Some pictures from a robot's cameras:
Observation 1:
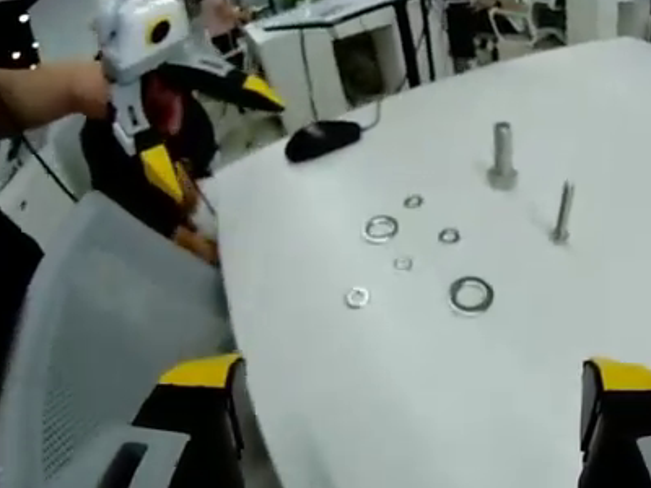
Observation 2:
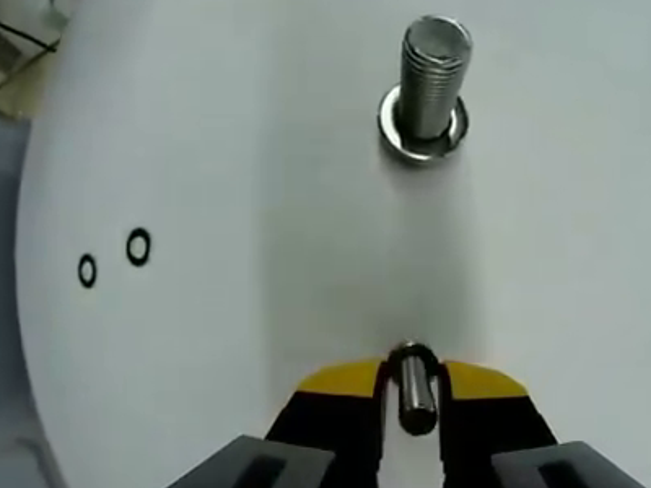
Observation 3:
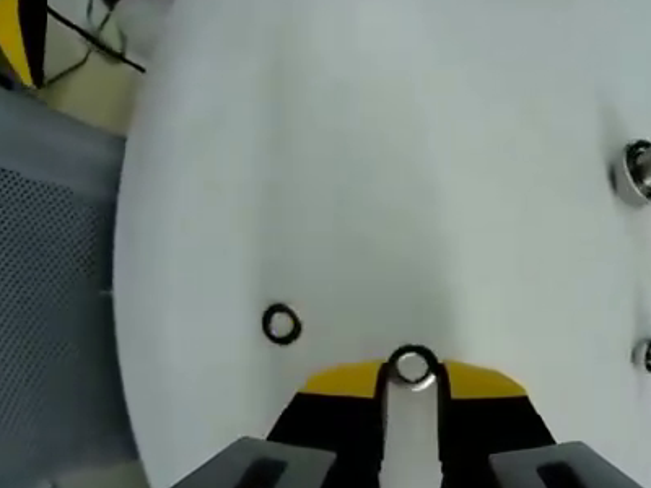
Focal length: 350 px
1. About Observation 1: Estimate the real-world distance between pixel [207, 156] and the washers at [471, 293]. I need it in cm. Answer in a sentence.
distance from pixel [207, 156] to the washers at [471, 293] is roughly 99.4 cm
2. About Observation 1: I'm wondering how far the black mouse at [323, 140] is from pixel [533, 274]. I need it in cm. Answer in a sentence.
The distance separating pixel [533, 274] and the black mouse at [323, 140] is roughly 31.8 cm.
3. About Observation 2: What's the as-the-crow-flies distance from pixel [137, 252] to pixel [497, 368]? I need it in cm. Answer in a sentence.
Measured point to point, pixel [137, 252] and pixel [497, 368] are 17.7 cm apart.
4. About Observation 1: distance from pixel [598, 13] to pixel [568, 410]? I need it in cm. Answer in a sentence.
Measured in 3D, the distance from pixel [598, 13] to pixel [568, 410] is 315.4 cm.
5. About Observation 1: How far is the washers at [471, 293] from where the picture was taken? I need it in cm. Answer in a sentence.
The distance from the camera to the washers at [471, 293] is 24.5 cm.
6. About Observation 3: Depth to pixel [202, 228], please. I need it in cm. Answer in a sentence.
Pixel [202, 228] is at a depth of 17.1 cm.
